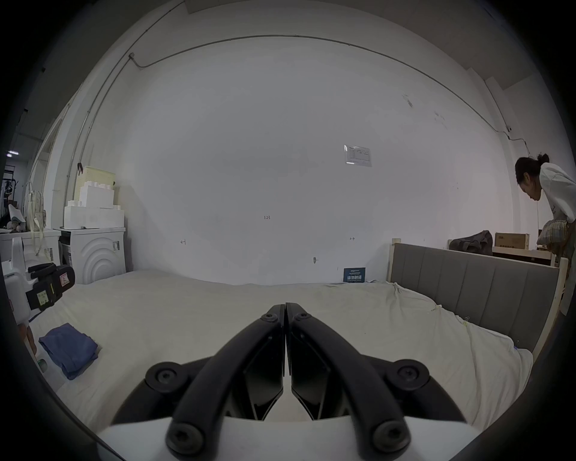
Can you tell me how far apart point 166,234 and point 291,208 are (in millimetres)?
997

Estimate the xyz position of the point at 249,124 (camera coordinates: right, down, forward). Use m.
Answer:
(-0.297, -0.823, 1.130)

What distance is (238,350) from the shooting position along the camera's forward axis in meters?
0.058

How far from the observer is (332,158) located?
1165 mm

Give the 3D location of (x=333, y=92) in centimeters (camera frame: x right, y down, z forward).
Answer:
(39.5, -121.9, 114.7)

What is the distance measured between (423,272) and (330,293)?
0.563 meters

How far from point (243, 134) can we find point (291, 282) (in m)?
1.151

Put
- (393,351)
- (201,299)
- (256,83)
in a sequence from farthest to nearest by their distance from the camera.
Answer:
(256,83)
(201,299)
(393,351)

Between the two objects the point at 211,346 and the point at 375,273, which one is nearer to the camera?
the point at 211,346

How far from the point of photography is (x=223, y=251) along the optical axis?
1.150 metres

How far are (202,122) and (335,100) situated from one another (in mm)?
1142

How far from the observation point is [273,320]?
3.24 inches

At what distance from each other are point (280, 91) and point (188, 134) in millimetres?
852

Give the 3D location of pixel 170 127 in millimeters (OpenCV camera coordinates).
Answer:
(-1045, -922, 1097)

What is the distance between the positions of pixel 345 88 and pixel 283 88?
569 mm

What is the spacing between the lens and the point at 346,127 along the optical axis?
3.814 ft

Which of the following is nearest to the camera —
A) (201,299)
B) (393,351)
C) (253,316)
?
(393,351)

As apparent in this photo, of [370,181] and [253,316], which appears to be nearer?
[253,316]

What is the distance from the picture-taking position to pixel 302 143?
45.40 inches

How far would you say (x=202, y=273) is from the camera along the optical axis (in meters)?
1.145

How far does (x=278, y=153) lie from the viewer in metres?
1.148

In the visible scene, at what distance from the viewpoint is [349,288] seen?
3.281 feet

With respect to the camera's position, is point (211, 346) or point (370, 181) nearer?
point (211, 346)
